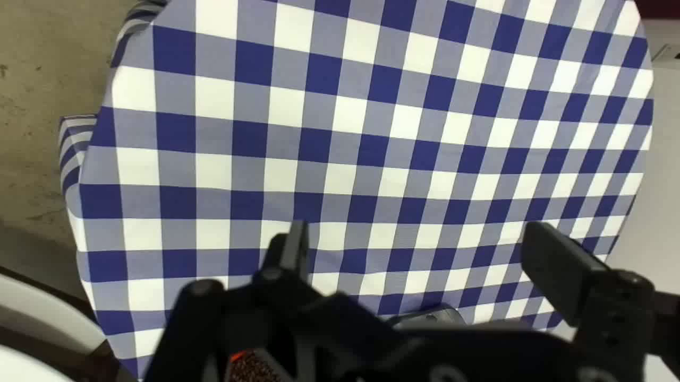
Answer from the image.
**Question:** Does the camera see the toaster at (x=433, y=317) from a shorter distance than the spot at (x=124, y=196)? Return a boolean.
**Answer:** False

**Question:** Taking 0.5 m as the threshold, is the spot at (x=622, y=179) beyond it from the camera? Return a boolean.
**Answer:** True

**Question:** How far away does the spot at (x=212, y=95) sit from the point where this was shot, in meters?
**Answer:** Approximately 0.436 m.

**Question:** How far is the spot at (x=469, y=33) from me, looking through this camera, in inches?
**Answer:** Roughly 19.6 in from the viewpoint.

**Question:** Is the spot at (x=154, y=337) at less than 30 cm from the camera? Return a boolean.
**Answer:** False

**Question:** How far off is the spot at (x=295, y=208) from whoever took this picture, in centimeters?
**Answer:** Close to 52.4 cm.

